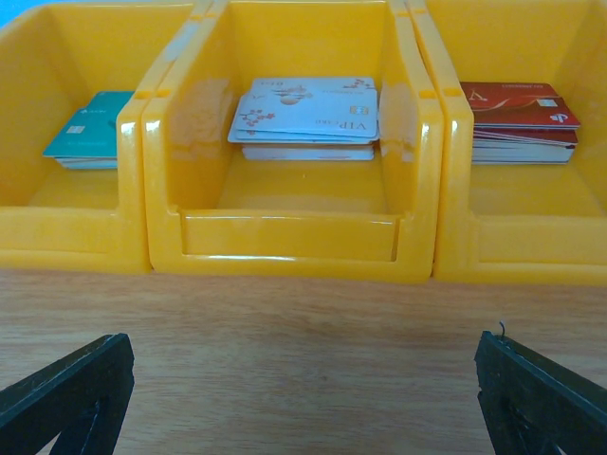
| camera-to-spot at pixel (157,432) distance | 14.5 cm |
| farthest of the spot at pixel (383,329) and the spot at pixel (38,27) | The spot at pixel (38,27) |
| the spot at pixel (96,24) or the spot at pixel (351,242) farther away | The spot at pixel (96,24) |
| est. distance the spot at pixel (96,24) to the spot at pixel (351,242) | 23.2 cm |
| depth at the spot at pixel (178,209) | 15.8 cm |
